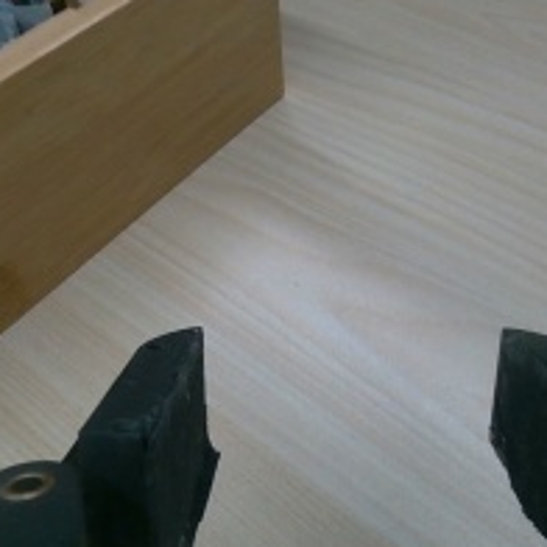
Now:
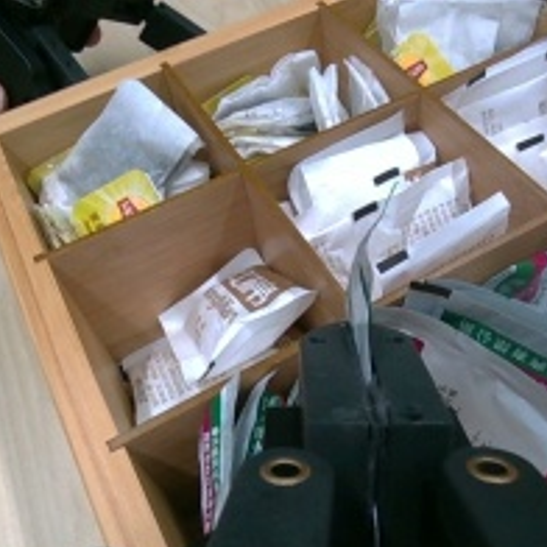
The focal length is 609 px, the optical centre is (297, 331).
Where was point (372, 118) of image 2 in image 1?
out of view
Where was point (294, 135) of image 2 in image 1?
out of view
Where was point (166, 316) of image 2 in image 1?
out of view
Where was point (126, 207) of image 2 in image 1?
out of view
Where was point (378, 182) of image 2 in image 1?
out of view
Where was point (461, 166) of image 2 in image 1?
out of view
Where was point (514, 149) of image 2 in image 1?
out of view
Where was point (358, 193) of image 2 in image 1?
out of view
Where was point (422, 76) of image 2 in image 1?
out of view
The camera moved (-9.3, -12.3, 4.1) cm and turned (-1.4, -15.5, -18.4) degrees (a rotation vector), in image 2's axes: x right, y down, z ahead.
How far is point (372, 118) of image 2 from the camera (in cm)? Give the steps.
Match in image 1: out of view, so can't triangulate
Depth ≈ 20.9 cm
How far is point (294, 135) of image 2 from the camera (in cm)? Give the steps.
Match in image 1: out of view, so can't triangulate
Depth ≈ 23.8 cm
